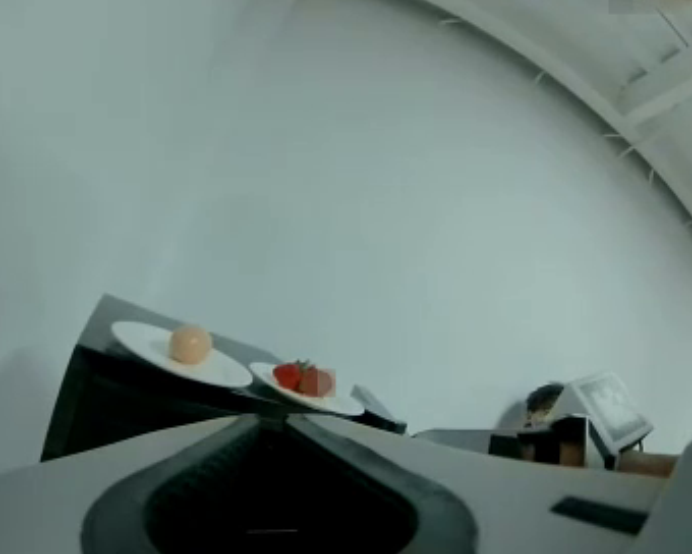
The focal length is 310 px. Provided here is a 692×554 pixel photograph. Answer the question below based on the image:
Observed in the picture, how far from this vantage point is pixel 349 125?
3.609ft

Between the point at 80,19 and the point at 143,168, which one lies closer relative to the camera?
the point at 80,19

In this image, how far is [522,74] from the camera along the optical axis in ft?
4.711

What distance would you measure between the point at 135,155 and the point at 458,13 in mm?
1599

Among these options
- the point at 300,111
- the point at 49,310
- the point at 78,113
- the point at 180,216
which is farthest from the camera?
the point at 300,111

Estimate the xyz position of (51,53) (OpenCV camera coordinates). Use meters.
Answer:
(-0.477, -0.390, 0.295)

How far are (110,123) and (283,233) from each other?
611 millimetres

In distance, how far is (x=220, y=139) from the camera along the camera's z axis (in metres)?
0.948

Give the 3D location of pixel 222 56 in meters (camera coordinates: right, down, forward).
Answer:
(-0.428, -0.846, 0.939)

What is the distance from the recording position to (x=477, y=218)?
1.236 meters

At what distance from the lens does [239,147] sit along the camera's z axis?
0.967m

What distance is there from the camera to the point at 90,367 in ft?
0.598

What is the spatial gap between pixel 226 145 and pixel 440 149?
0.839 meters

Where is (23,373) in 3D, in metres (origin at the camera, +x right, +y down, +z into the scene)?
(-0.724, 0.242, 0.451)

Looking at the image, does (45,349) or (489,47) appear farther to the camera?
(489,47)

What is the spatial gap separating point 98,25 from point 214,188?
0.604m

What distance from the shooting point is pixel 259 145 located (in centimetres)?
99.0

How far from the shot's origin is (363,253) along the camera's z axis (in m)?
1.075

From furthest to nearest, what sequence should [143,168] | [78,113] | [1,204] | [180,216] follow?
[180,216] > [143,168] > [78,113] > [1,204]

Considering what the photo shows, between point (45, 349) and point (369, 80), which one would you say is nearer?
point (45, 349)

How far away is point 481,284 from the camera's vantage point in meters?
1.219

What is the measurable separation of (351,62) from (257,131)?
529 mm

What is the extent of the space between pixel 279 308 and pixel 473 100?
1258 millimetres
